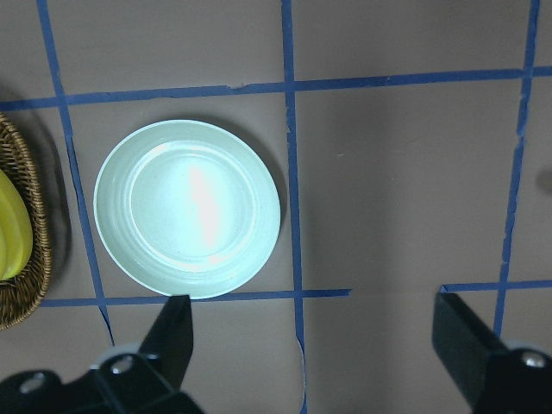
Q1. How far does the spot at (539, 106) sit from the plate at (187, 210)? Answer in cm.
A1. Around 38.4 cm.

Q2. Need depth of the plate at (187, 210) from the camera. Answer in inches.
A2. That's 17.5 in.

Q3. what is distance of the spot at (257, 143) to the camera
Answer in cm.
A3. Somewhere near 42.7 cm.

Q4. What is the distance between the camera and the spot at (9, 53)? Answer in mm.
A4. Close to 408 mm.

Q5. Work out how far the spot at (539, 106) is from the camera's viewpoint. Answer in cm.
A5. Maybe 41.1 cm.

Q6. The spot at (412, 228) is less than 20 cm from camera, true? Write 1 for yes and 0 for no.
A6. 0

